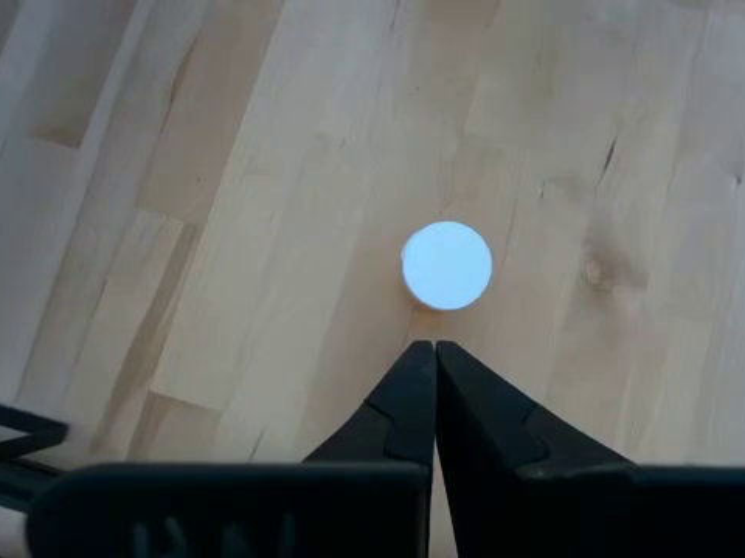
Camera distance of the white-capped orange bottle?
Approximately 25.2 cm.
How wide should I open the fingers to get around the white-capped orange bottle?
Approximately 4.6 cm.
